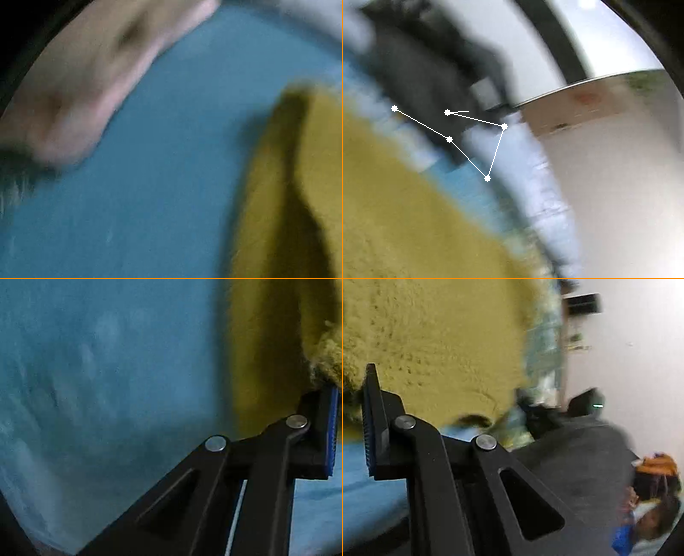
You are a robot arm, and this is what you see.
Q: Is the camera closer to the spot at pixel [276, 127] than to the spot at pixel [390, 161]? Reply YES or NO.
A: YES
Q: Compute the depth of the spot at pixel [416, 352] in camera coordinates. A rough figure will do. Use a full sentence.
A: The spot at pixel [416, 352] has a depth from the camera of 18 cm.
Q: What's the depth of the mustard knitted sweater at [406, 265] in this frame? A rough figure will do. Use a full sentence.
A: From where the picture was taken, the mustard knitted sweater at [406, 265] is about 20 cm away.
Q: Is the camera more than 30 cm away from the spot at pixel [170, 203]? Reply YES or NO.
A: NO
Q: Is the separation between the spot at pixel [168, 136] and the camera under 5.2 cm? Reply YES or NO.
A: NO
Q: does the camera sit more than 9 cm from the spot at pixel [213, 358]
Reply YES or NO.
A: YES
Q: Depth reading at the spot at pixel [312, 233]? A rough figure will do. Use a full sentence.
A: The z-distance from the camera to the spot at pixel [312, 233] is 15 cm.
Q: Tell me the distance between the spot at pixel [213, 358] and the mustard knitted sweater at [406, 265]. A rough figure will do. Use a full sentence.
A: The distance separating the spot at pixel [213, 358] and the mustard knitted sweater at [406, 265] is roughly 15 cm.
